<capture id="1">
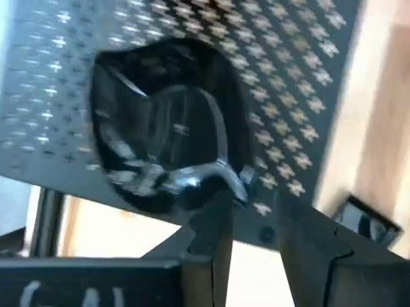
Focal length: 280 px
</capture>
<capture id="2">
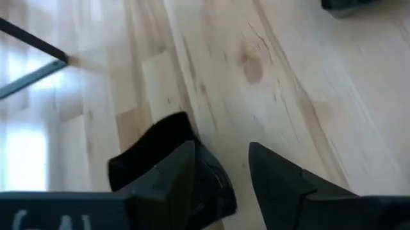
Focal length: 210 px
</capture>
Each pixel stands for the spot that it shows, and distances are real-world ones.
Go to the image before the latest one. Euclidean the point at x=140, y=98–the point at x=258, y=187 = 3 inches
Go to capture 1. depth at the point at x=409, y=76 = 10 inches
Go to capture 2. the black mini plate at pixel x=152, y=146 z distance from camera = 8 inches
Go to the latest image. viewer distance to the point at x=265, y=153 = 4 inches
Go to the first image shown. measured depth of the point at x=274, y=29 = 6 inches
